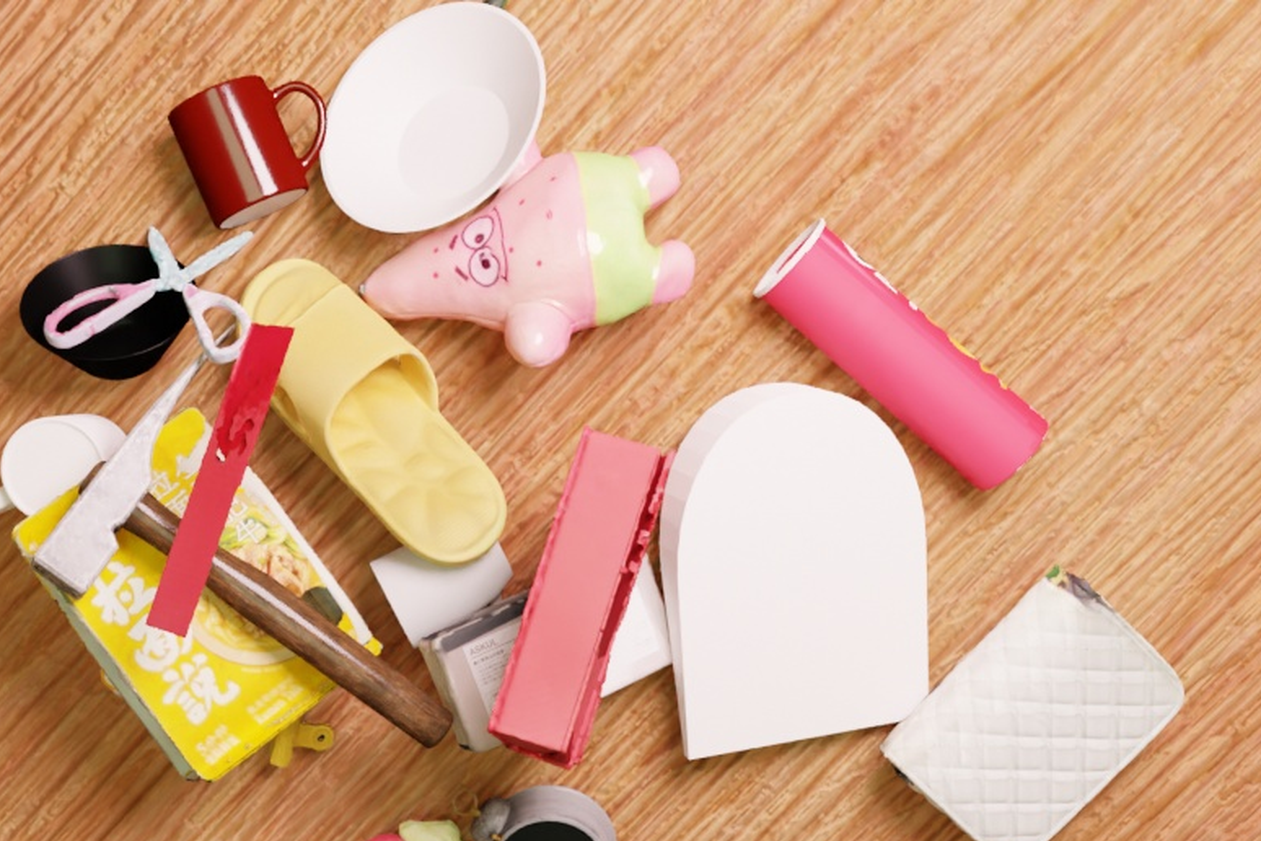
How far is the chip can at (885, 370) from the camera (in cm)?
107.2
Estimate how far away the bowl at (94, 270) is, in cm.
107.3
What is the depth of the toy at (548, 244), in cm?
105.4
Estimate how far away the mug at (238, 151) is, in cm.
105.4
